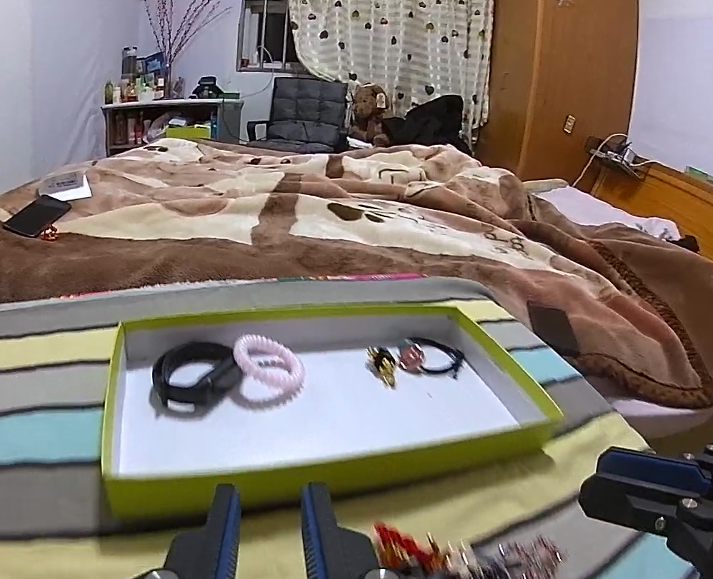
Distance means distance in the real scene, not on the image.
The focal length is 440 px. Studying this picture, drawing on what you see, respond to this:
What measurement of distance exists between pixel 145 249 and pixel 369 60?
229.5 centimetres

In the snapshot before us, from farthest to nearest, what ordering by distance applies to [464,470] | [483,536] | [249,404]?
[249,404] → [464,470] → [483,536]

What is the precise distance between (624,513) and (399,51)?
2.746 m

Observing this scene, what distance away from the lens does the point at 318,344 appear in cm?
34.2

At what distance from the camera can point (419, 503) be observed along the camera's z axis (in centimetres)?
21.7

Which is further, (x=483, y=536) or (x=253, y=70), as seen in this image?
(x=253, y=70)

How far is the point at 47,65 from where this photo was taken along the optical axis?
1.508 metres

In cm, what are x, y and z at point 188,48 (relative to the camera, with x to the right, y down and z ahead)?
(-95.9, -161.2, 238.8)

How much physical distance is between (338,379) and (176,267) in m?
0.364

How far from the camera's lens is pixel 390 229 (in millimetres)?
865

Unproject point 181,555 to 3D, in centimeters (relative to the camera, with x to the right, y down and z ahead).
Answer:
(-3.5, 5.4, 7.3)

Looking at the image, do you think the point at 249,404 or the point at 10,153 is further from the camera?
the point at 10,153

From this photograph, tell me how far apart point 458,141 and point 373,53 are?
726 millimetres

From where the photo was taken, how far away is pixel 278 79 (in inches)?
96.37

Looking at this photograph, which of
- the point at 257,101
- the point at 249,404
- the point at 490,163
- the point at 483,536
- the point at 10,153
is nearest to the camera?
the point at 483,536

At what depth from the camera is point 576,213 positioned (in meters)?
1.455

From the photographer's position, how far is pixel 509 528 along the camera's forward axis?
0.692 feet

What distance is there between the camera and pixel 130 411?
238 mm

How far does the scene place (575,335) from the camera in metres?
0.654

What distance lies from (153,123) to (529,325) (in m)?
2.418

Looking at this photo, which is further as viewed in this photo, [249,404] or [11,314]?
[11,314]

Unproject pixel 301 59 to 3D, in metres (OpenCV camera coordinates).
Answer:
(-0.255, -1.394, 2.372)

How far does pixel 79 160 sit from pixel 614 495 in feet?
8.336
